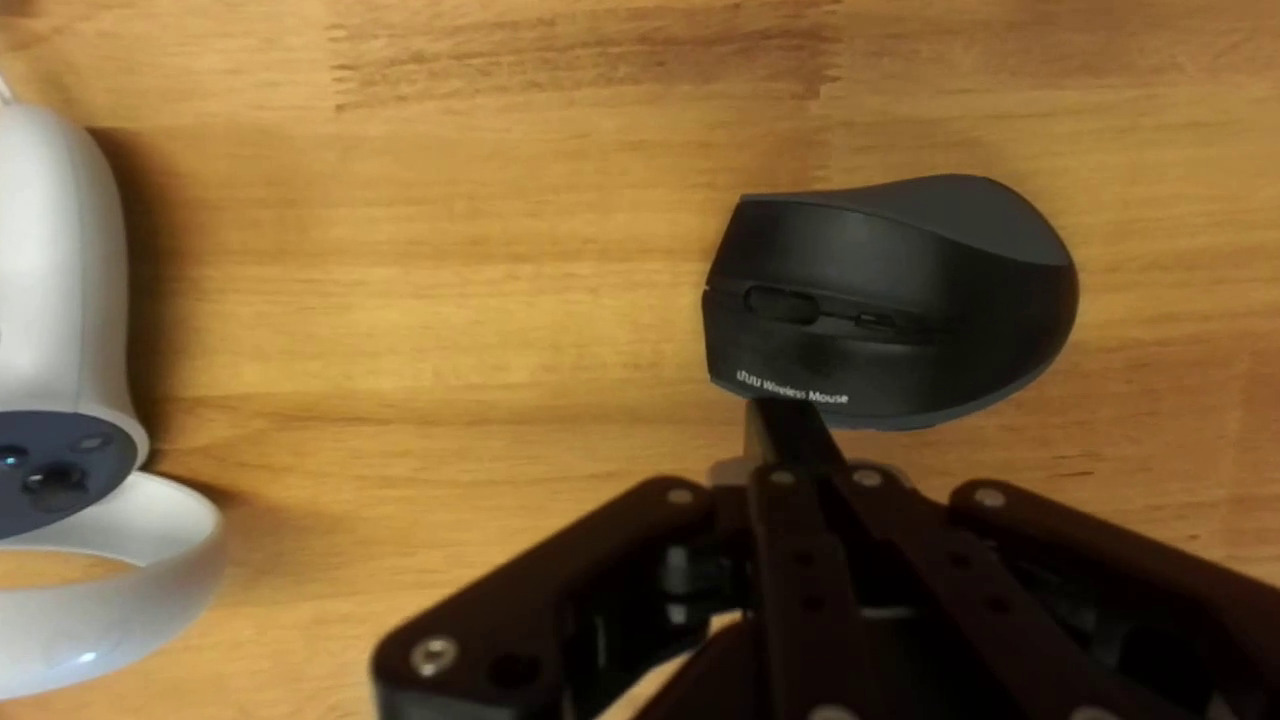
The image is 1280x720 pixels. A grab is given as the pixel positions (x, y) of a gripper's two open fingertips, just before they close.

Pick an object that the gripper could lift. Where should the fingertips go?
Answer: [[877, 436], [880, 139]]

